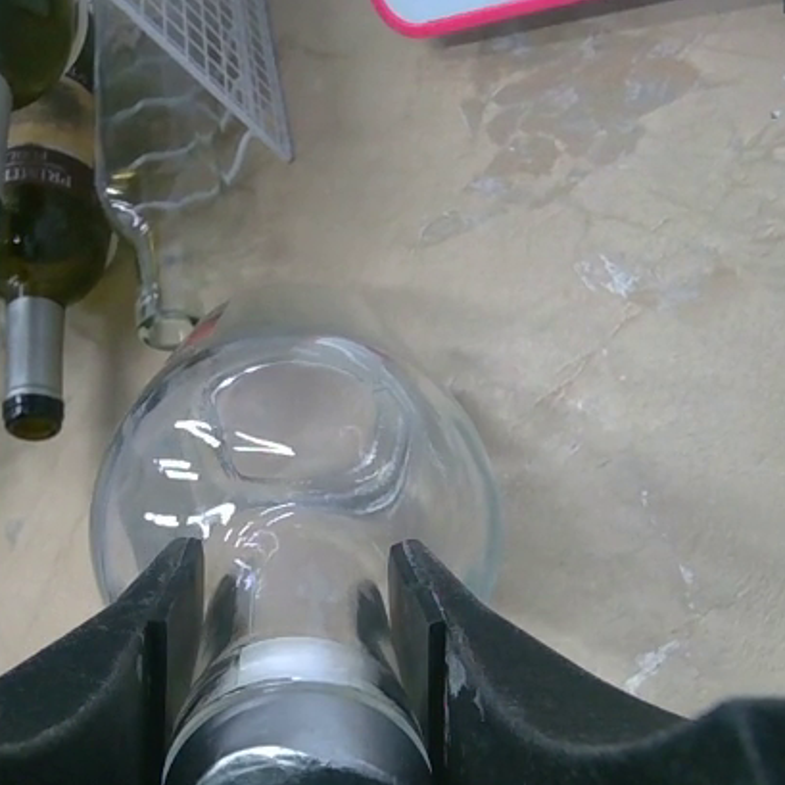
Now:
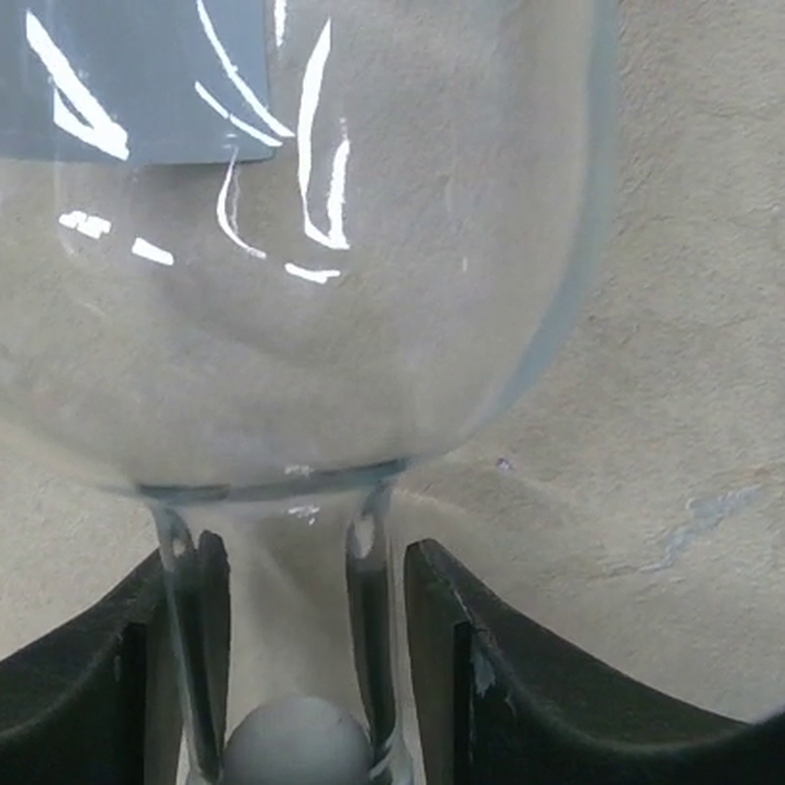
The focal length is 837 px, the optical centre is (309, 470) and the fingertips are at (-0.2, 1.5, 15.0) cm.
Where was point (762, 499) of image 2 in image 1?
[680, 649]
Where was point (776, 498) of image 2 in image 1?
[687, 646]
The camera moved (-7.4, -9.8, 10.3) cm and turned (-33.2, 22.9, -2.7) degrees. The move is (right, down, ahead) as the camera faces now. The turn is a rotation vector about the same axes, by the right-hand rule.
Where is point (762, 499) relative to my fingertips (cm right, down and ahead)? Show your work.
Same point in image 1: (680, 649)
Lens distortion: small
Without the rotation = (680, 649) rotated by (33.2, -22.9, 2.7) degrees = (326, 155)
Parallax in x = 326 - 762 = -436 px
Pixels from centre = 326 - 309 = 17 px
Depth = (focal length · move right - pixels from centre · move ahead) / parallax = (837 · (-7.4) - 17 · 10.3) / (-436) = (-6193.8 - 175.1) / (-436) = -6368.9 / (-436) = 14.6 cm
Right of the camera = (x - centre x) · depth / focal length = (762 - 309) · 14.6 / 837 = 7.9 cm
Down from the camera = (y - centre y) · depth / focal length = (499 - 470) · 14.6 / 837 = 0.5 cm
From the fingertips = (right, down, depth) - fingertips = (7.9, 0.5, 14.6) - (-0.2, 1.5, 15.0) = (8.1, -1.0, -0.4) cm
Between the fingers? no
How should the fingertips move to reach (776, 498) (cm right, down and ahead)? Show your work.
Same point in image 1: (687, 646)
Lens distortion: small
Without the rotation = (687, 646) rotated by (33.2, -22.9, 2.7) degrees = (333, 153)
Parallax in x = 333 - 776 = -443 px
Pixels from centre = 333 - 309 = 24 px
Depth = (focal length · move right - pixels from centre · move ahead) / parallax = (837 · (-7.4) - 24 · 10.3) / (-443) = (-6193.8 - 247.2) / (-443) = -6441 / (-443) = 14.5 cm
Right of the camera = (x - centre x) · depth / focal length = (776 - 309) · 14.5 / 837 = 8.1 cm
Down from the camera = (y - centre y) · depth / focal length = (498 - 470) · 14.5 / 837 = 0.5 cm
From the fingertips = (right, down, depth) - fingertips = (8.1, 0.5, 14.5) - (-0.2, 1.5, 15.0) = (8.3, -1.0, -0.5) cm
Between the fingers? no
